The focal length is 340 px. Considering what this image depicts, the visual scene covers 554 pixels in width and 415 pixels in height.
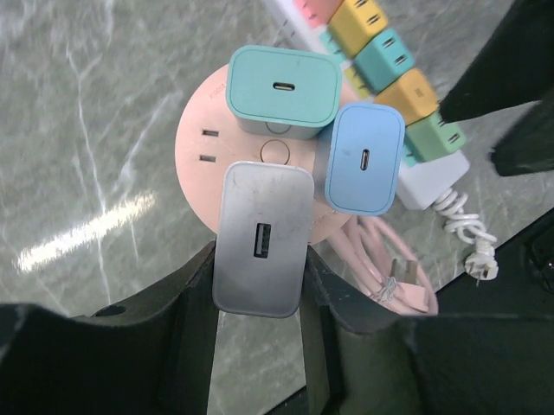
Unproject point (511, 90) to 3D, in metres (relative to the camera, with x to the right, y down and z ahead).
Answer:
(0.139, -0.071, 0.198)

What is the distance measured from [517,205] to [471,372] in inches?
18.58

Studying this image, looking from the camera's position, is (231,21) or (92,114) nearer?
(92,114)

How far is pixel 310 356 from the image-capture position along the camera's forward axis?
0.096 metres

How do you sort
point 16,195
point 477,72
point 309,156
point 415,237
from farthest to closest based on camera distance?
point 415,237, point 16,195, point 477,72, point 309,156

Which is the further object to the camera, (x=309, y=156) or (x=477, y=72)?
(x=477, y=72)

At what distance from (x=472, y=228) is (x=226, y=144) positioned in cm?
30.6

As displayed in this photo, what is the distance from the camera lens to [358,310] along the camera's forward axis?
0.253 ft

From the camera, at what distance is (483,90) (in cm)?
20.0

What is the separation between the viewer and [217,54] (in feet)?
1.097

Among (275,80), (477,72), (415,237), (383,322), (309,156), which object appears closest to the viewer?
(383,322)

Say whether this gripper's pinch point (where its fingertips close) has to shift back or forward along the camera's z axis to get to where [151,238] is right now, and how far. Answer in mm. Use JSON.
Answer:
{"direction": "forward", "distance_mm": 159}

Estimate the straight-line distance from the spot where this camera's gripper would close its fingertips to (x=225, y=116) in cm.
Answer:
6.7

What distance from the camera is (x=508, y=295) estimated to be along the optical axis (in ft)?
1.286

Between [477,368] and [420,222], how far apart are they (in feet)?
1.228

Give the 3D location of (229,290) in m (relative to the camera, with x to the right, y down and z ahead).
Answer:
(-0.016, 0.028, 0.118)

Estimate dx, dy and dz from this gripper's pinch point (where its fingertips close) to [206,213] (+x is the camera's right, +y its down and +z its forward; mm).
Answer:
(-29, -16, 23)

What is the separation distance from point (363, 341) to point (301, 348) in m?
0.317

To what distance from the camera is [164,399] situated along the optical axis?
0.073 m

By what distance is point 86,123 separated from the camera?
30.2 centimetres

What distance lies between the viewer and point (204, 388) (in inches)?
4.20

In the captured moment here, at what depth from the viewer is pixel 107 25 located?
31.2cm

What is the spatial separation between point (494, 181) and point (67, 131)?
0.462 metres

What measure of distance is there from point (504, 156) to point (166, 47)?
305mm

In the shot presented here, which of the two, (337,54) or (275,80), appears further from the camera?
(337,54)

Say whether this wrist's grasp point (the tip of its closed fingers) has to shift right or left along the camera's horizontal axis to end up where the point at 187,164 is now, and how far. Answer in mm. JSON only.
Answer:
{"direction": "left", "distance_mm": 38}

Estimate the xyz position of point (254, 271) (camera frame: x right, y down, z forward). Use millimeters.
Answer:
(-8, 22, 118)
